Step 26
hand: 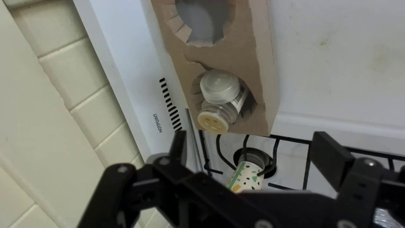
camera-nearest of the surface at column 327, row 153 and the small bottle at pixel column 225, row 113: surface at column 327, row 153
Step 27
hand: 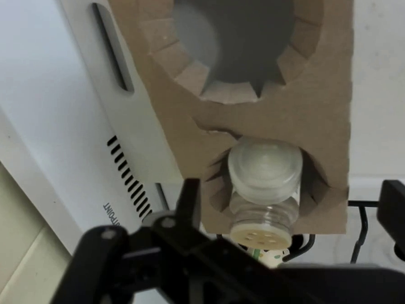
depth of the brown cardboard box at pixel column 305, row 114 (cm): 17.2
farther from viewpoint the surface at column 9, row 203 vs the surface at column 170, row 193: surface at column 170, row 193
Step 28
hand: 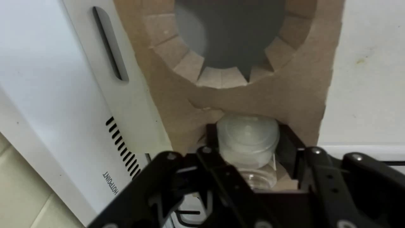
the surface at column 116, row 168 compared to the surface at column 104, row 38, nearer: surface at column 104, row 38
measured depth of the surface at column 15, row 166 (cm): 24.4
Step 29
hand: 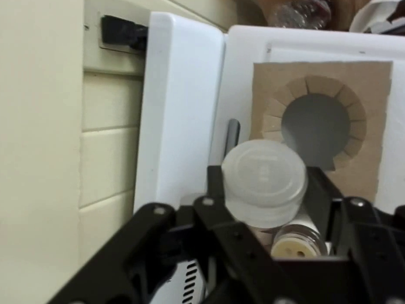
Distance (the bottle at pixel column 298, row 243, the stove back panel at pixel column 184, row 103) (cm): 19.6
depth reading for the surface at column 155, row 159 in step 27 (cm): 33.4
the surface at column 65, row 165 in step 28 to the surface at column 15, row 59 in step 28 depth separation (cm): 6.0
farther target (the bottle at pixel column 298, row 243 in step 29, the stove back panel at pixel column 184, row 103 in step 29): stove back panel
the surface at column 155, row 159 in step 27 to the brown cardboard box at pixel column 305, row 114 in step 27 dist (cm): 19.2
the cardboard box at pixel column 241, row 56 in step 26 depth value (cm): 23.8
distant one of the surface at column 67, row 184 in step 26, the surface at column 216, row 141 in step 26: surface at column 216, row 141 in step 26
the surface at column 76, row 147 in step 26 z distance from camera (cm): 35.2
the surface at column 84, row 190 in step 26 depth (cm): 37.0
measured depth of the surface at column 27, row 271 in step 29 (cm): 27.8
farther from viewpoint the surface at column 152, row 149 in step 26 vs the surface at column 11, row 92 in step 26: surface at column 152, row 149 in step 26
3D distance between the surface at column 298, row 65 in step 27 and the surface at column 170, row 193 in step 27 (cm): 27.9
